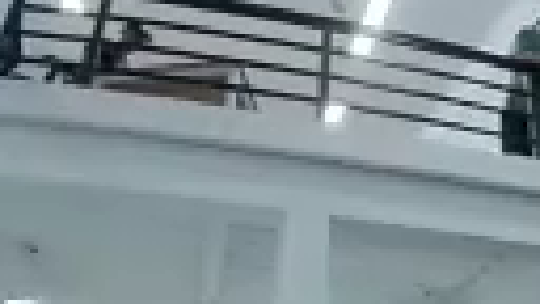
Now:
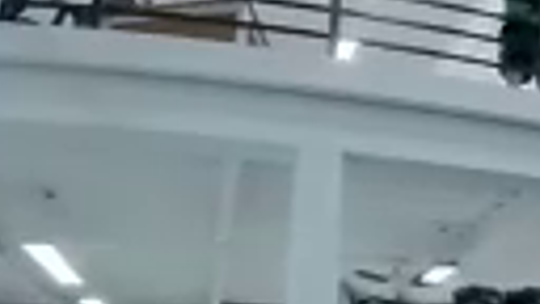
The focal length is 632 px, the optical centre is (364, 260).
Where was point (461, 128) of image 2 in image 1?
[447, 193]
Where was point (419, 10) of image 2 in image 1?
[407, 77]
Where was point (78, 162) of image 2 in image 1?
[64, 218]
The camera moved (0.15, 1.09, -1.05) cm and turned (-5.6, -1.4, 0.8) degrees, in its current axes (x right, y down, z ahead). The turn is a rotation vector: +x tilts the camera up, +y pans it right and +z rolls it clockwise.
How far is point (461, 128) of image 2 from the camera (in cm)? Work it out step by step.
Same point in image 1: (447, 193)
Lens distortion: small
Without the rotation = (447, 193) rotated by (5.6, 1.4, -0.8) degrees = (463, 128)
Shift in x = 463 - 461 = 2 px, too small to triangulate
Depth ≈ 319.1 cm
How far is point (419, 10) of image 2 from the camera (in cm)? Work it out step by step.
Same point in image 1: (407, 77)
Lens distortion: too large to triangulate
Depth ≈ 362.1 cm
